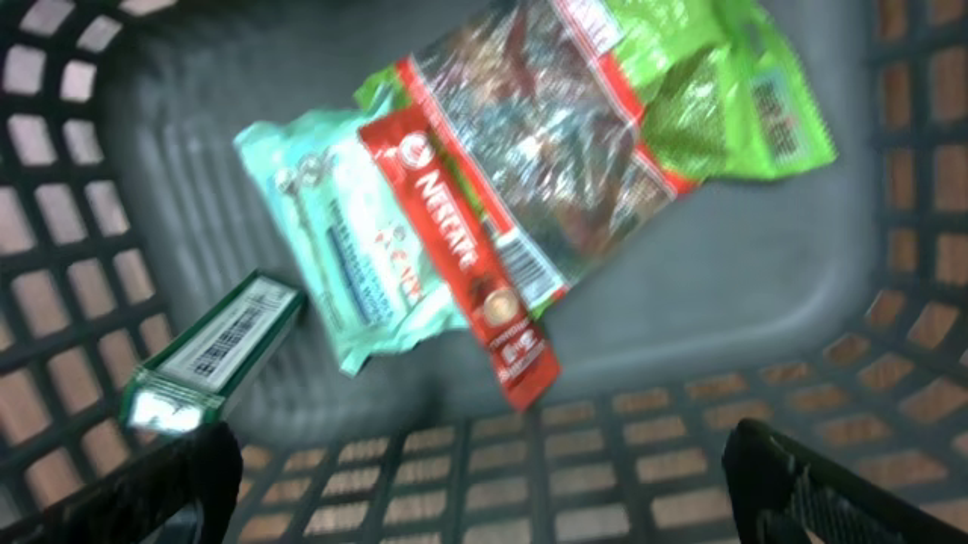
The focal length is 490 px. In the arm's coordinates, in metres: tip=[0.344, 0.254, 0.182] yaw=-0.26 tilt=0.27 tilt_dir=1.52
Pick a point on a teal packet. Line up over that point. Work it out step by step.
Teal packet: at (378, 289)
Where the gripper would land: (501, 287)
Gap right in the picture ≈ -0.058 m
Gap up in the picture ≈ -0.001 m
Picture right, in the arm's axes = (cos(yaw), sin(yaw)) = (cos(-0.26), sin(-0.26)) = (0.966, -0.257)
Picture up, in the arm's axes = (-sin(yaw), cos(yaw)) = (0.257, 0.966)
Move = gap right * picture right + gap up * picture up = -0.058 * (0.966, -0.257) + (-0.001) * (0.257, 0.966) = (-0.056, 0.014) m
Target = tip + move = (0.344, 0.254) + (-0.056, 0.014) = (0.288, 0.268) m
Length of the move = sqrt((-0.056)^2 + 0.014^2) = 0.058 m
Lined up before moving (within 0.02 m)? 0.058 >= 0.02, so no
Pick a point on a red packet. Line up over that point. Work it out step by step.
Red packet: at (448, 227)
Where the gripper would land: (501, 287)
Gap right in the picture ≈ -0.024 m
Gap up in the picture ≈ 0.029 m
Picture right, in the arm's axes = (cos(yaw), sin(yaw)) = (cos(-0.26), sin(-0.26)) = (0.966, -0.257)
Picture up, in the arm's axes = (-sin(yaw), cos(yaw)) = (0.257, 0.966)
Move = gap right * picture right + gap up * picture up = -0.024 * (0.966, -0.257) + 0.029 * (0.257, 0.966) = (-0.016, 0.034) m
Target = tip + move = (0.344, 0.254) + (-0.016, 0.034) = (0.328, 0.288) m
Length of the move = sqrt((-0.016)^2 + 0.034^2) = 0.038 m
Lined up before moving (within 0.02 m)? 0.038 >= 0.02, so no
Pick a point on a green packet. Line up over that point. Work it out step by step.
Green packet: at (186, 387)
Where the gripper would land: (501, 287)
Gap right in the picture ≈ -0.113 m
Gap up in the picture ≈ -0.026 m
Picture right, in the arm's axes = (cos(yaw), sin(yaw)) = (cos(-0.26), sin(-0.26)) = (0.966, -0.257)
Picture up, in the arm's axes = (-sin(yaw), cos(yaw)) = (0.257, 0.966)
Move = gap right * picture right + gap up * picture up = -0.113 * (0.966, -0.257) + (-0.026) * (0.257, 0.966) = (-0.116, 0.004) m
Target = tip + move = (0.344, 0.254) + (-0.116, 0.004) = (0.228, 0.258) m
Length of the move = sqrt((-0.116)^2 + 0.004^2) = 0.116 m
Lined up before moving (within 0.02 m)? 0.116 >= 0.02, so no
